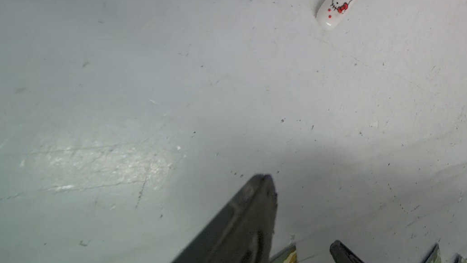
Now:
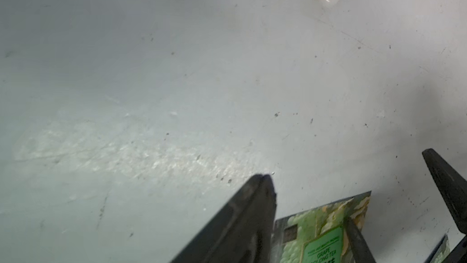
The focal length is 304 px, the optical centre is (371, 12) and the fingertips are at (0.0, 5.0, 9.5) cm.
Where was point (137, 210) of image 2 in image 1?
[167, 195]
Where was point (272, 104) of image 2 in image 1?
[279, 111]
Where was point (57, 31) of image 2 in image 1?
[118, 47]
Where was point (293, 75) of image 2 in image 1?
[297, 87]
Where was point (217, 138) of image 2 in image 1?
[233, 139]
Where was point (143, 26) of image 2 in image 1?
[180, 44]
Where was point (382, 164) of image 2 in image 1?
[375, 170]
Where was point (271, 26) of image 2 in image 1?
[280, 45]
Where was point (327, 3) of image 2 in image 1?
[328, 26]
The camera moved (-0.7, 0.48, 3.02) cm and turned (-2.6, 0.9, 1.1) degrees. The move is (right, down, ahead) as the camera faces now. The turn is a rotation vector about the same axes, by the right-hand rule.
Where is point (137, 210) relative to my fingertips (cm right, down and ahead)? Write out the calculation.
Same point in image 1: (167, 195)
Lens distortion: small
Corrected for the turn = (167, 195) rotated by (2.6, -0.9, -1.1) degrees = (169, 182)
Parallax in x = 169 - 137 = 32 px
Pixels from centre = 169 - 371 = -202 px
Depth = (focal length · move right - pixels from centre · move ahead) / parallax = (304 · (-0.7) - (-202) · 3.02) / 32 = (-212.8 - (-610.04)) / 32 = 397.24 / 32 = 12.4 cm
Right of the camera ≈ -9.6 cm
Down from the camera ≈ 7.6 cm
Offset = (right, down, depth) - fingertips = (-9.6, 7.6, 12.4) - (0.0, 5.0, 9.5) = (-9.6, 2.6, 2.9) cm
Between the fingers? no
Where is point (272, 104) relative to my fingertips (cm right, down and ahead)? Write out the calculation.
Same point in image 1: (279, 111)
Lens distortion: small
Corrected for the turn = (279, 111) rotated by (2.6, -0.9, -1.1) degrees = (277, 98)
Parallax in y = 98 - 104 = -6 px, too small to triangulate
Depth by eye ≈ 16.3 cm
Right of the camera ≈ -5.3 cm
Down from the camera ≈ 4.6 cm
Offset = (right, down, depth) - fingertips = (-5.3, 4.6, 16.3) - (0.0, 5.0, 9.5) = (-5.3, -0.4, 6.8) cm
Between the fingers? no
